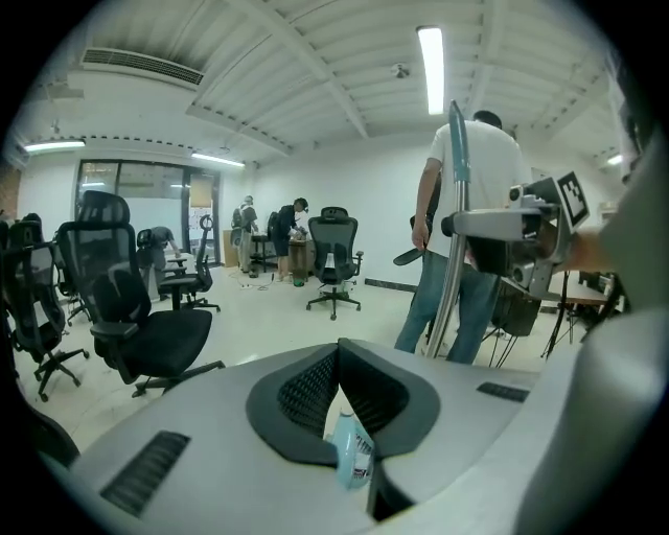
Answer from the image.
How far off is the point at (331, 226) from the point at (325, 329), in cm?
roughly 104.4 centimeters
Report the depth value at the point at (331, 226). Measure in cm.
Close to 158.1 centimeters.
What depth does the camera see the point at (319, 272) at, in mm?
About 1684 millimeters from the camera.
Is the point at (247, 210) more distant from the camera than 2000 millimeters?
Yes.
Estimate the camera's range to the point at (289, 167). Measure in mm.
The depth is 3221 millimeters.
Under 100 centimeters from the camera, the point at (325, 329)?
No.
